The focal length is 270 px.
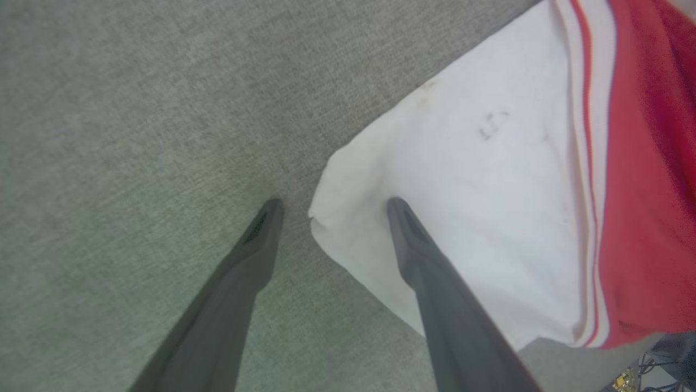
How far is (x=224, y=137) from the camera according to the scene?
0.092 m

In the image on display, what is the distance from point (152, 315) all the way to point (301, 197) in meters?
0.072

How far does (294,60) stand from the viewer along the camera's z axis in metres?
0.092

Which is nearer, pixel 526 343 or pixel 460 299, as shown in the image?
pixel 460 299

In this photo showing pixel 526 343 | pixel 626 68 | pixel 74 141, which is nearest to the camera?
pixel 74 141

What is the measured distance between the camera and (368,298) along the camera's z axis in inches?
4.28

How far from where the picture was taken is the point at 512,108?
0.337 ft

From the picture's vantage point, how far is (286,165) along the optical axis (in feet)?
0.315

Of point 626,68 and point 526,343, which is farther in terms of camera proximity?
point 526,343

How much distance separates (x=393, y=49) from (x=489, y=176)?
62 mm

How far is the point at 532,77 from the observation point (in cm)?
10.1

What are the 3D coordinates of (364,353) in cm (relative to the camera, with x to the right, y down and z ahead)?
(0.8, 7.1, 11.3)

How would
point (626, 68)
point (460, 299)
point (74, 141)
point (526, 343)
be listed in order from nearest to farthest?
point (460, 299) → point (74, 141) → point (626, 68) → point (526, 343)

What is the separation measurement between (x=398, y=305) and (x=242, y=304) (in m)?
0.066

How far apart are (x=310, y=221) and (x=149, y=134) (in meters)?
0.063

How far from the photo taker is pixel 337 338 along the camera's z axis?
11.0cm

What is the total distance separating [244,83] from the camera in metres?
0.091

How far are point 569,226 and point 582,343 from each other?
0.216 feet

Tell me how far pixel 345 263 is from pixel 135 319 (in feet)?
0.269

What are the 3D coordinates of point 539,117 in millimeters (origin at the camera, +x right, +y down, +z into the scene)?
(78, -29, 106)

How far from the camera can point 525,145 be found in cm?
10.7

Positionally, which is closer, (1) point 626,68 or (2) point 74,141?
(2) point 74,141

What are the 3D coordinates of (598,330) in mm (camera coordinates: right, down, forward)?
(126, 71, 125)
